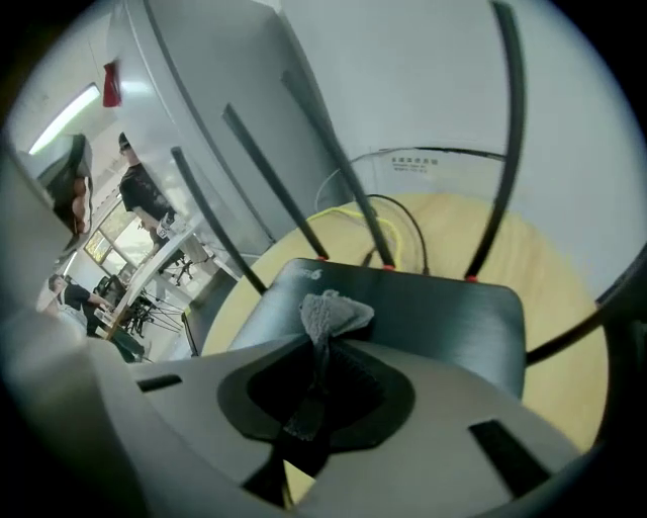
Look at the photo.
Please tell me the depth of point (279, 254) as seen from the camera. (in cm)
=> Roughly 30.4 centimeters
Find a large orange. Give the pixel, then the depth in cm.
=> I can't answer that: there isn't a large orange in the photo.
Where in the image can you see a router?
=> (424, 315)
What distance separates the cloth from the camera? (in cm)
=> Roughly 10.1 centimeters
